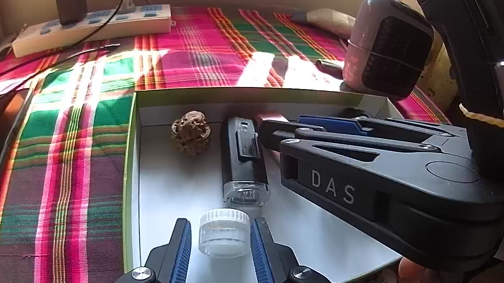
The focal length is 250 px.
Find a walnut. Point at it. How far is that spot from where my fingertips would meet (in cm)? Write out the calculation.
Where the fingertips would meet: pixel (219, 226), depth ≈ 13.1 cm
Walnut: pixel (190, 131), depth ≈ 15.7 cm
Forward = object depth − fingertip depth = 15.7 − 13.1 = 2.6 cm
Right of the fingertips ≈ -1.9 cm
Down from the fingertips ≈ -5.4 cm
Straight-line distance = √(forward² + right² + down²) = √(2.6² + (-1.9)² + (-5.4)²) = 6.3 cm
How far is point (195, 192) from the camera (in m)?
0.16
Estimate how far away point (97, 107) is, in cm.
20.1
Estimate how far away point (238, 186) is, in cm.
14.3
